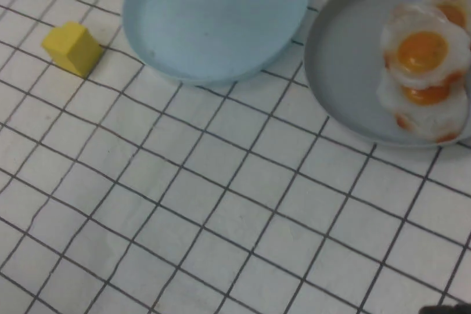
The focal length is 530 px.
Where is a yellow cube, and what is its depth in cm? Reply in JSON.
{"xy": [72, 48], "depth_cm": 50.9}
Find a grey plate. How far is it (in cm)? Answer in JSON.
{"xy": [344, 61], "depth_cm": 48.2}
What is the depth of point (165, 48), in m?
0.53
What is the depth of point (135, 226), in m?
0.46
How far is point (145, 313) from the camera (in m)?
0.43
